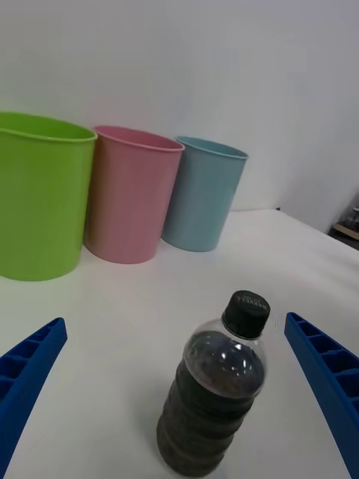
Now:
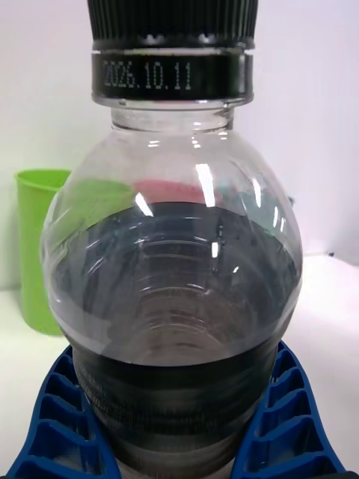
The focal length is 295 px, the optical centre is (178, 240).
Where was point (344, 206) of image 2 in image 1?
[292, 164]
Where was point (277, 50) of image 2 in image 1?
out of view
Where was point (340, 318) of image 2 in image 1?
[282, 263]
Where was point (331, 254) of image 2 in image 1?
[278, 209]
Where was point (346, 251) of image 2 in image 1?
[291, 206]
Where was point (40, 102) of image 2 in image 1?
out of view
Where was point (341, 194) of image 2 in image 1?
[290, 152]
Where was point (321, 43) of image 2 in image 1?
out of view
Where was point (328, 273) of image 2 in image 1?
[274, 225]
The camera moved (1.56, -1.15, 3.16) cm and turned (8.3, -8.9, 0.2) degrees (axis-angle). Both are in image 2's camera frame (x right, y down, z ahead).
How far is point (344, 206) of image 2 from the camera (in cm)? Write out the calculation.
Match in image 1: (292, 164)
Lens distortion: small
With the camera's turn undone = (292, 164) rotated by (-8.3, 8.9, -0.2) degrees = (344, 204)
Disparity in y = 204 − 206 = -2 px, too small to triangulate
Depth ≈ 95.2 cm
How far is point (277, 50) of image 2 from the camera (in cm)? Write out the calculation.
Match in image 1: out of view, so can't triangulate
Depth ≈ 59.8 cm
